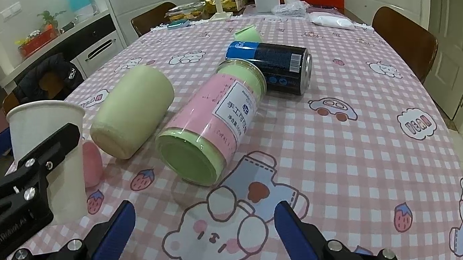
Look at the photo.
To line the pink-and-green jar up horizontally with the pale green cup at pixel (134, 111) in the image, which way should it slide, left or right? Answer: left
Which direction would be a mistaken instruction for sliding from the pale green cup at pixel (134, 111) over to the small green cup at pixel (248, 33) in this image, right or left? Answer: left
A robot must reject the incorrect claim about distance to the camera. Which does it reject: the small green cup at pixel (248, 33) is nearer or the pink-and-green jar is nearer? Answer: the small green cup is nearer
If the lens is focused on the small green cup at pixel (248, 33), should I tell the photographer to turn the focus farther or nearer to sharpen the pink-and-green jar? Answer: nearer
